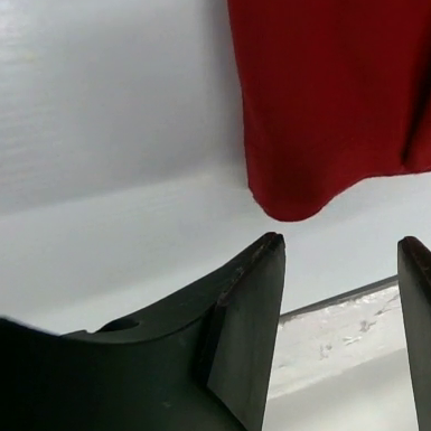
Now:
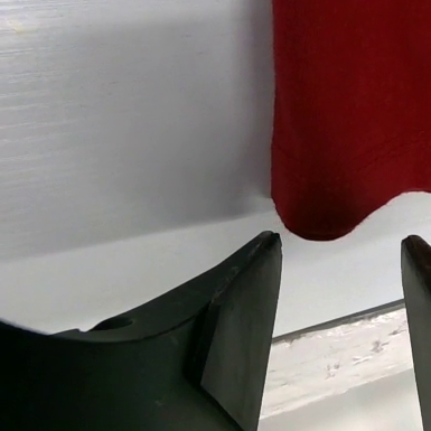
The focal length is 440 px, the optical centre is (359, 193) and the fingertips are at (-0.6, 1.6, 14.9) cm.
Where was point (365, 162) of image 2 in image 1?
[325, 150]
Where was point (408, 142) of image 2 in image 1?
[361, 132]
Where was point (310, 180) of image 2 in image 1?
[278, 170]
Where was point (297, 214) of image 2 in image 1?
[272, 201]
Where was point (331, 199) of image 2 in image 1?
[299, 186]
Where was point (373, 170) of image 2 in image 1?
[333, 156]
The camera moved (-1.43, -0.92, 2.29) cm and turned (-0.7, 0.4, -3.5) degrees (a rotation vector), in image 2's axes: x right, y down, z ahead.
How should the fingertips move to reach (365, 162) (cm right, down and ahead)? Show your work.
Same point in image 1: (325, 150)
Lens distortion: small
Without the rotation = (325, 150) rotated by (0.7, -0.4, 3.5) degrees = (325, 142)
Shift in x = 325 - 365 = -40 px
Pixels from centre = 325 - 359 = -34 px
Depth = (focal length * move right - pixels from centre * move ahead) / shift = (440 * (-1.43) - (-34) * 2.29) / (-40) = (-629.2 - (-77.86)) / (-40) = -551.34 / (-40) = 13.8 cm
Right of the camera = (x - centre x) * depth / focal length = (365 - 359) * 13.8 / 440 = 0.2 cm
Down from the camera = (y - centre y) * depth / focal length = (162 - 193) * 13.8 / 440 = -1.0 cm
Offset = (right, down, depth) - fingertips = (0.2, -1.0, 13.8) - (-0.6, 1.6, 14.9) = (0.8, -2.6, -1.1) cm
If I closed now, would that point be between the fingertips? no
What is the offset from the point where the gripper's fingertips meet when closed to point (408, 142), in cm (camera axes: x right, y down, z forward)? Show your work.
Same point in image 1: (361, 132)
Lens distortion: small
Without the rotation = (361, 132) rotated by (0.7, -0.4, 3.5) degrees = (362, 127)
Shift in x = 362 - 408 = -46 px
Pixels from centre = 362 - 359 = 3 px
Depth = (focal length * move right - pixels from centre * move ahead) / shift = (440 * (-1.43) - 3 * 2.29) / (-46) = (-629.2 - 6.87) / (-46) = -636.07 / (-46) = 13.8 cm
Right of the camera = (x - centre x) * depth / focal length = (408 - 359) * 13.8 / 440 = 1.5 cm
Down from the camera = (y - centre y) * depth / focal length = (142 - 193) * 13.8 / 440 = -1.6 cm
Offset = (right, down, depth) - fingertips = (1.5, -1.6, 13.8) - (-0.6, 1.6, 14.9) = (2.1, -3.2, -1.1) cm
If I closed now, would that point be between the fingertips? no
